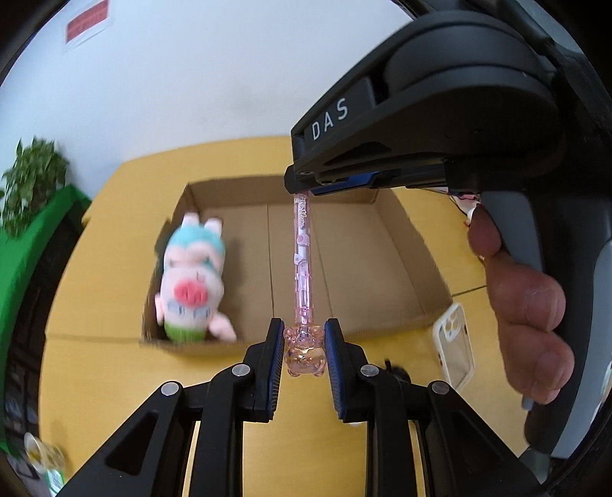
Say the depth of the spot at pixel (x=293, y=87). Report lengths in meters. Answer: 0.691
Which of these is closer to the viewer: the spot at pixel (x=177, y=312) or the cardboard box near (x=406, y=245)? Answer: spot at pixel (x=177, y=312)
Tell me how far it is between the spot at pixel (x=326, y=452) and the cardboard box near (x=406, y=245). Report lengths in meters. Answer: 0.405
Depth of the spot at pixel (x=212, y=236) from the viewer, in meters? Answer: 0.367
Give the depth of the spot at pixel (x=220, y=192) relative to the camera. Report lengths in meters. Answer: 0.484
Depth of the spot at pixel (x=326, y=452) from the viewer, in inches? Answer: 9.8
